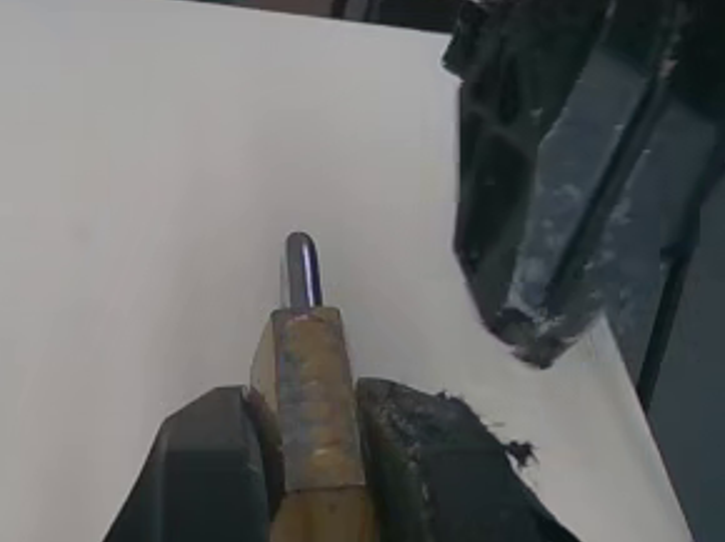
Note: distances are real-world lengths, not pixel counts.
The distance separating point [306, 333] and point [46, 503] is roughly 0.185 m.
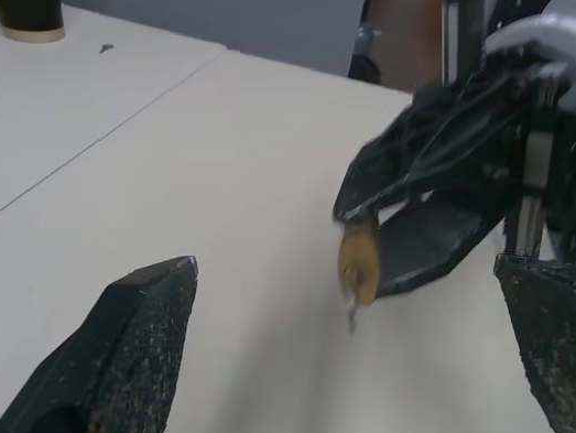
The distance separating point [492, 60] and point [126, 356] is roughly 0.139 m.
